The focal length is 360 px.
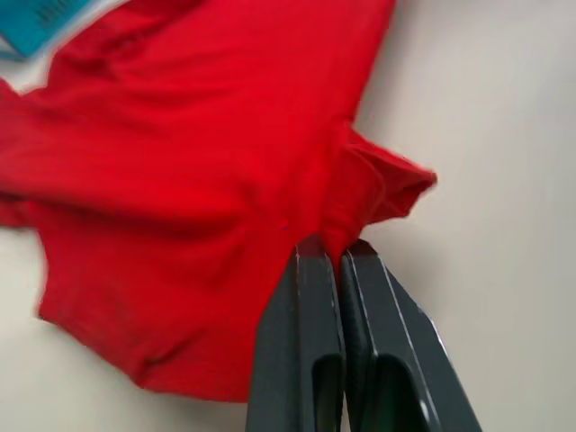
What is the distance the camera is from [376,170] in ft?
0.279

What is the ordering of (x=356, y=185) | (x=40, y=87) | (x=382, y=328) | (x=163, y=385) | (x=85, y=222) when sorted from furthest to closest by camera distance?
(x=40, y=87) → (x=85, y=222) → (x=163, y=385) → (x=356, y=185) → (x=382, y=328)

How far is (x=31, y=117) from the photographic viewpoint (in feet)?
0.864

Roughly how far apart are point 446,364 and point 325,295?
23mm

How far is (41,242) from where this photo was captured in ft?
0.681

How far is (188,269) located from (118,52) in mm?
211

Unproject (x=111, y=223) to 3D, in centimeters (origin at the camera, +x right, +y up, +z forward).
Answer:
(-9.7, -0.5, 19.4)

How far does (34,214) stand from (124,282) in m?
0.091

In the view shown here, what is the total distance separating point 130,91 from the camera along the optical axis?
25.1cm

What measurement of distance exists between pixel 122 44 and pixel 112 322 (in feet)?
0.750

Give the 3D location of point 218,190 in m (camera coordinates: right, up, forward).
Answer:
(-0.036, 0.013, 0.184)

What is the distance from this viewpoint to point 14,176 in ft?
0.726

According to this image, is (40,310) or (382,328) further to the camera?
(40,310)

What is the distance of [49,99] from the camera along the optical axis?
0.266m

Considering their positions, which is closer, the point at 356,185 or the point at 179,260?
the point at 356,185

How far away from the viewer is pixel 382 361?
0.058m

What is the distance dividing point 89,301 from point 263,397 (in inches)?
6.05

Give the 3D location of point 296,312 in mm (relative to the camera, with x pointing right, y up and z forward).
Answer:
(2, -18, 64)

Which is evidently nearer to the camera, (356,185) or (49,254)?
(356,185)

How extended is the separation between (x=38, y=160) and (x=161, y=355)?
167mm

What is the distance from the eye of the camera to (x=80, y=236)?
19.9 cm

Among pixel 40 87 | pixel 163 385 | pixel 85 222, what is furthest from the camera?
pixel 40 87

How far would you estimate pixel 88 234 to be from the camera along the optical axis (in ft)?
0.648
